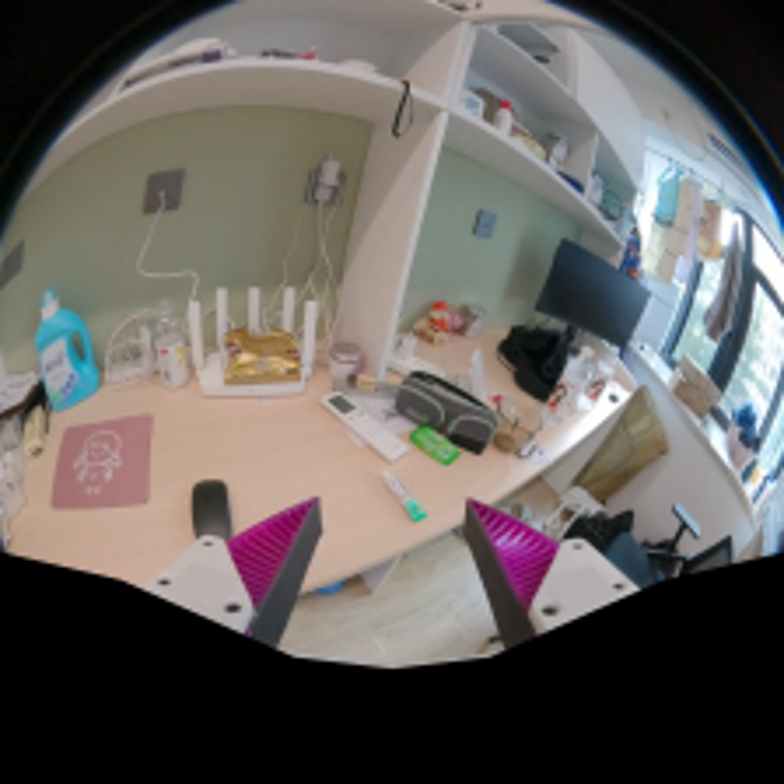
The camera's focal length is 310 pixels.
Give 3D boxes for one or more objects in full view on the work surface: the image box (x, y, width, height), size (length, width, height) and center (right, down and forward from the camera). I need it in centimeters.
green and white tube: [382, 469, 45, 53], [9.0, 1.8, 1.8], [1.5, 16.2, 45.2] cm
green packet: [410, 427, 52, 39], [9.1, 4.0, 2.4], [7.8, 10.2, 55.5] cm

